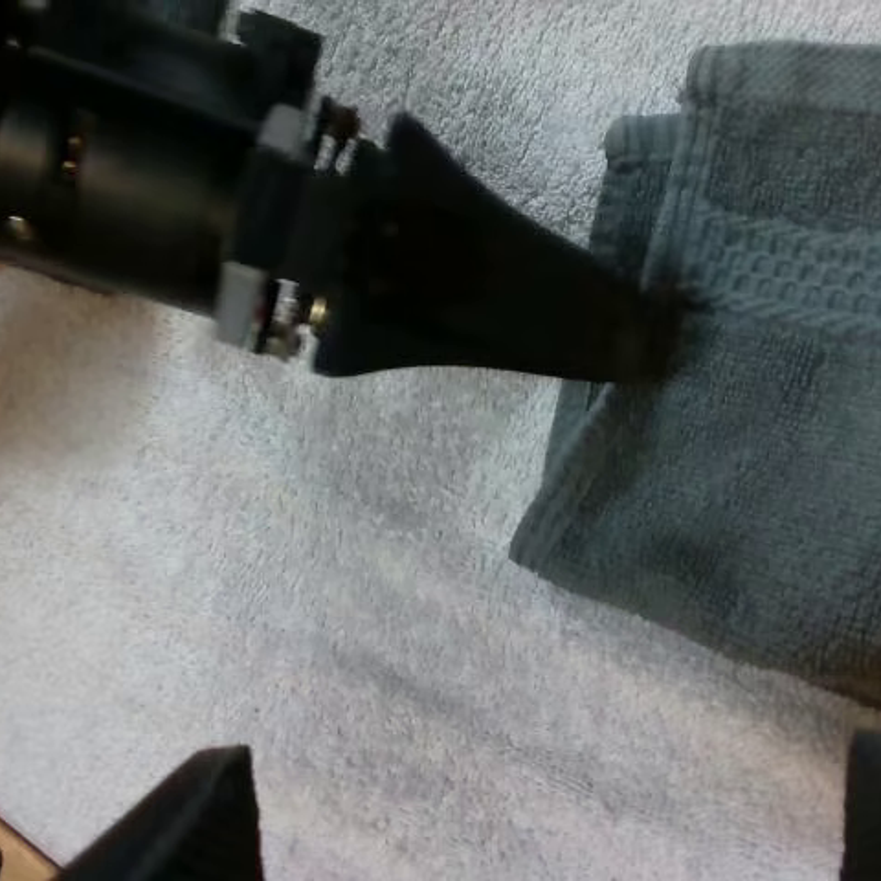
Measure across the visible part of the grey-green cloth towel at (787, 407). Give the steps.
True span ≈ 15.7 cm
Edges: (787, 44), (787, 670)
Apparent span = 670 − 44 = 626 px
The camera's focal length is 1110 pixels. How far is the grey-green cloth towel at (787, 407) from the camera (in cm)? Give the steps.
Depth = focal length × true span ÷ apparent span = 1110 × 15.7 ÷ 626 = 27.8 cm
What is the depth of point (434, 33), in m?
0.345
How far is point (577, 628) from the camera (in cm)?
31.3
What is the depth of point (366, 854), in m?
0.344
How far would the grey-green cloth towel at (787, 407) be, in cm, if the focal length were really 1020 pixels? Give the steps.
Depth = focal length × true span ÷ apparent span = 1020 × 15.7 ÷ 626 = 25.6 cm
